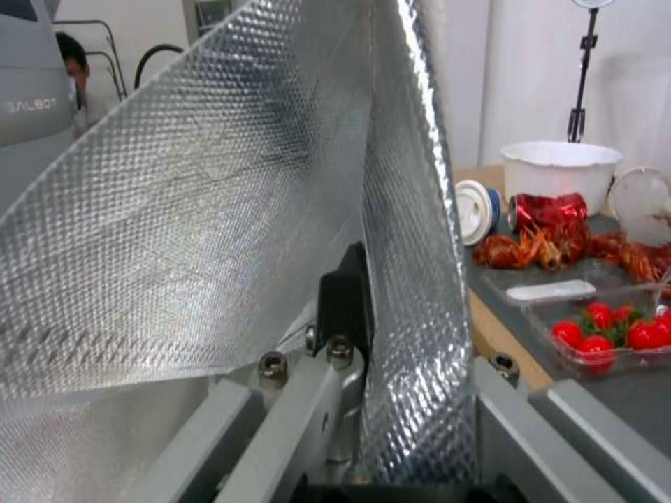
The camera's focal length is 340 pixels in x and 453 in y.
### Is the distance from the camera to pixel 532,122 smaller than the distance from the camera to pixel 581,268? (Y/N)
N

### Is the distance from the camera to pixel 542,52 smaller than the distance from the camera to pixel 466,85? (Y/N)
Y

### Depth reading at pixel 516,292? Use a full sentence.
Pixel 516,292 appears at a camera distance of 479 mm.

